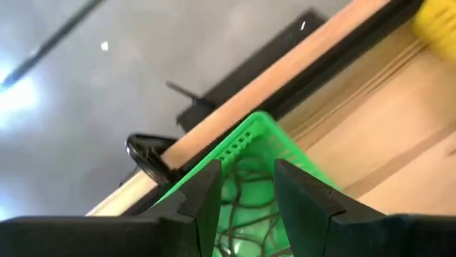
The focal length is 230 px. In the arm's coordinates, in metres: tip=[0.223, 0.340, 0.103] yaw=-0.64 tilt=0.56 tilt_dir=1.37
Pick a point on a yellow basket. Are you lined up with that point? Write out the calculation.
Yellow basket: at (436, 15)
Going straight down, the gripper lands at: (271, 168)
Offset right in the image: about 0.125 m
Offset up in the image: about 0.110 m
Image right, in the arm's axes = (cos(yaw), sin(yaw)) = (cos(-0.64), sin(-0.64)) = (0.802, -0.597)
Image up, in the arm's axes = (-sin(yaw), cos(yaw)) = (0.597, 0.802)
Move = offset right * image right + offset up * image up = 0.125 * (0.802, -0.597) + 0.110 * (0.597, 0.802) = (0.166, 0.014) m
Goal = tip + move = (0.223, 0.340) + (0.166, 0.014) = (0.389, 0.354) m
Distance to move = sqrt(0.166^2 + 0.014^2) = 0.167 m
Lined up (within 0.02 m)? 0.167 >= 0.02, so no
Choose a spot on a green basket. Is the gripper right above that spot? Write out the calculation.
Green basket: at (257, 143)
Going straight down, the gripper lands at: (271, 168)
Offset right in the image: about -0.011 m
Offset up in the image: about 0.023 m
Image right, in the arm's axes = (cos(yaw), sin(yaw)) = (cos(-0.64), sin(-0.64)) = (0.802, -0.597)
Image up, in the arm's axes = (-sin(yaw), cos(yaw)) = (0.597, 0.802)
Move = offset right * image right + offset up * image up = -0.011 * (0.802, -0.597) + 0.023 * (0.597, 0.802) = (0.005, 0.025) m
Goal = tip + move = (0.223, 0.340) + (0.005, 0.025) = (0.228, 0.365) m
Distance to move = sqrt(0.005^2 + 0.025^2) = 0.025 m
Lined up (within 0.02 m)? 0.025 >= 0.02, so no
